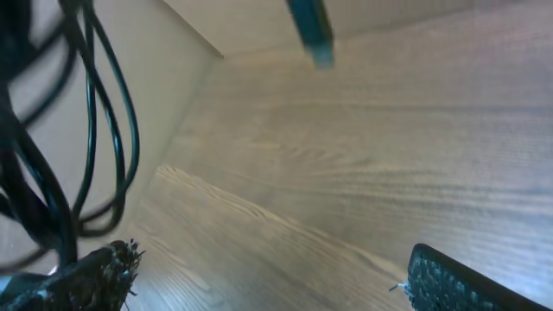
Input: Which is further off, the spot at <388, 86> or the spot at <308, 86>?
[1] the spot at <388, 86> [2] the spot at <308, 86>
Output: 2
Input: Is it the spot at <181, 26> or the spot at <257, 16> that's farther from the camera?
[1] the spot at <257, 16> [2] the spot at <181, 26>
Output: 2
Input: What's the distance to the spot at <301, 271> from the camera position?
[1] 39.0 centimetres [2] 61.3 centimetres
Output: 1
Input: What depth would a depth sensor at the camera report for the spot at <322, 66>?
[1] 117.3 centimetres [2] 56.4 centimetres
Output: 2
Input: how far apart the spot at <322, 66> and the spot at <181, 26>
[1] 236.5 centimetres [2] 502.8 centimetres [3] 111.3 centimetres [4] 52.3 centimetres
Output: 4
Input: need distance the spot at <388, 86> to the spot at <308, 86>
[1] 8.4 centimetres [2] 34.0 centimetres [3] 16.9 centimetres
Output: 3
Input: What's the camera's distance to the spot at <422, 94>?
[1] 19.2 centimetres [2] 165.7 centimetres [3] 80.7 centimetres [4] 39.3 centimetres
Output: 4
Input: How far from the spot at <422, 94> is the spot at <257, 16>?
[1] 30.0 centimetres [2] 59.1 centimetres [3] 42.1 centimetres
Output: 3
